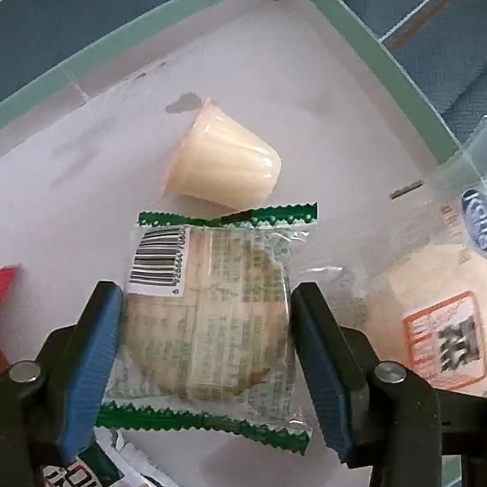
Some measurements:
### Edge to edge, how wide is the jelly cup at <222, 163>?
3.9 centimeters

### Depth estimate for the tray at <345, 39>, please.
18.1 centimeters

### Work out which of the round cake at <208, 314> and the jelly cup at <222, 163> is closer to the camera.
The round cake

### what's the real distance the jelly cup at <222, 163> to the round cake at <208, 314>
6.4 centimeters

